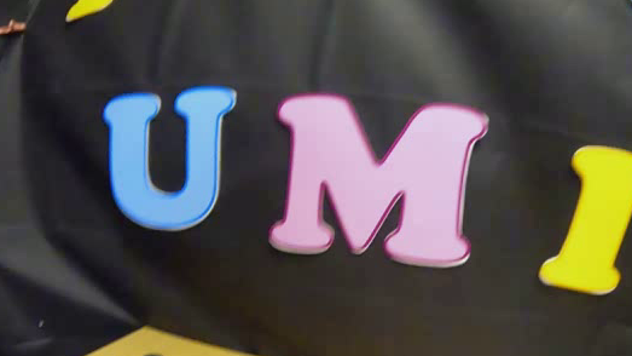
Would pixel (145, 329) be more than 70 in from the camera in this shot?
no
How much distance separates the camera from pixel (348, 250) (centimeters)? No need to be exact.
around 66 cm
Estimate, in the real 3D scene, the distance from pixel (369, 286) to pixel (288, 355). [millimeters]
around 277 mm
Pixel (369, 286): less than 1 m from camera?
yes
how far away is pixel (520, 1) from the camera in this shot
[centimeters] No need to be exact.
around 57 cm
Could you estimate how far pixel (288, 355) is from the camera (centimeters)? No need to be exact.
around 75 cm
